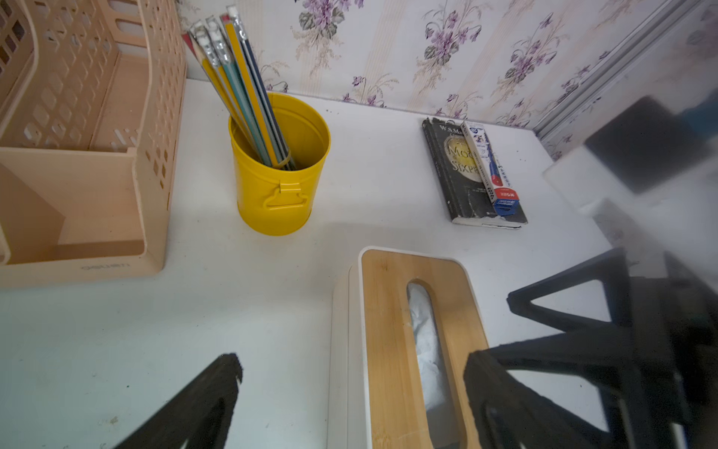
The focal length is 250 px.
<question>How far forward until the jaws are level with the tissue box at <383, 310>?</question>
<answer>About 9.2 centimetres.</answer>
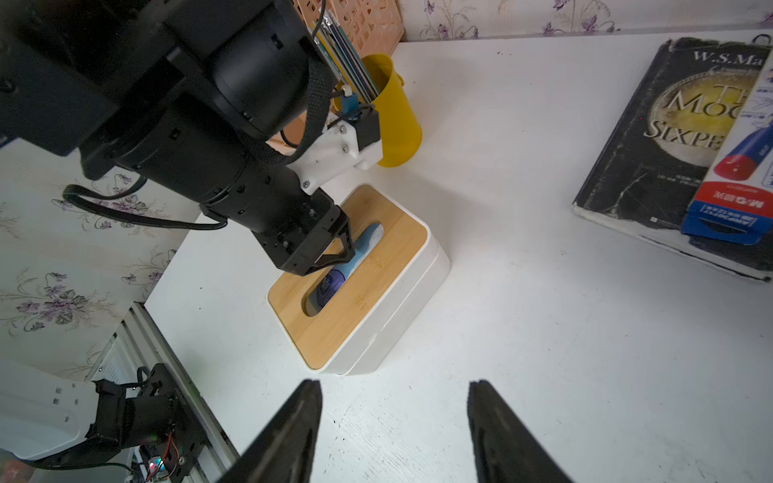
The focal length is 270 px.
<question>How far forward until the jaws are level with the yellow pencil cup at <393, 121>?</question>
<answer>About 34.8 centimetres.</answer>
